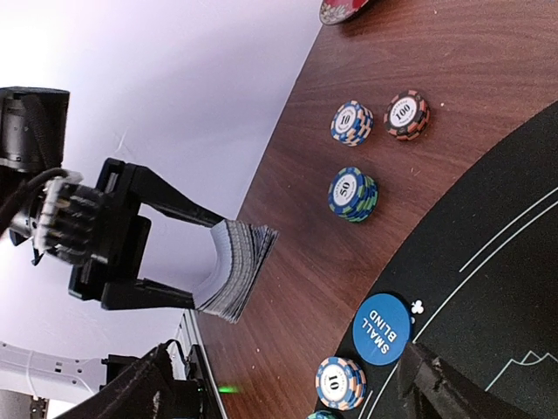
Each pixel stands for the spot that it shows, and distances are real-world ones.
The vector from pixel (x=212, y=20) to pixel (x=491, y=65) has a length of 403 millimetres.
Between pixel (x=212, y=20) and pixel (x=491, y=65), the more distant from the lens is pixel (x=212, y=20).
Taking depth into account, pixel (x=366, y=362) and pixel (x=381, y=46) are 294 millimetres apart.
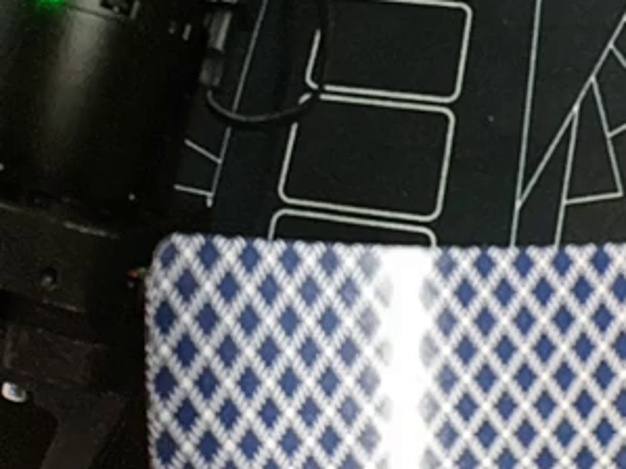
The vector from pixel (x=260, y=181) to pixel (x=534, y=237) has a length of 79 millimetres.
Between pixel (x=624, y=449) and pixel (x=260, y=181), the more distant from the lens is pixel (x=260, y=181).
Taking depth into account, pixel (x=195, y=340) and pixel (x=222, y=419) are 8 millimetres apart.
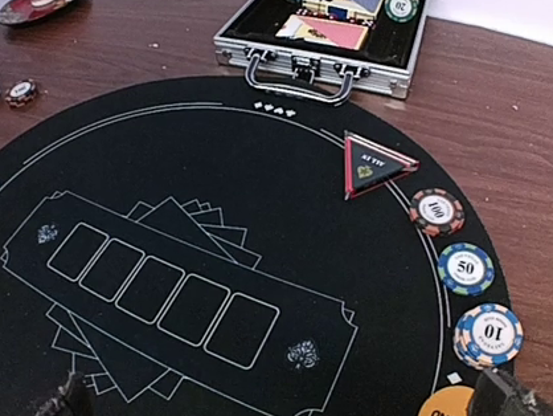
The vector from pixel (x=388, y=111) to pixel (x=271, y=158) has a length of 124 millimetres.
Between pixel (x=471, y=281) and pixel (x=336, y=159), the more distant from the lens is pixel (x=336, y=159).
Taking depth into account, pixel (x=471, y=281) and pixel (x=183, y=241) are 203 millimetres apart.
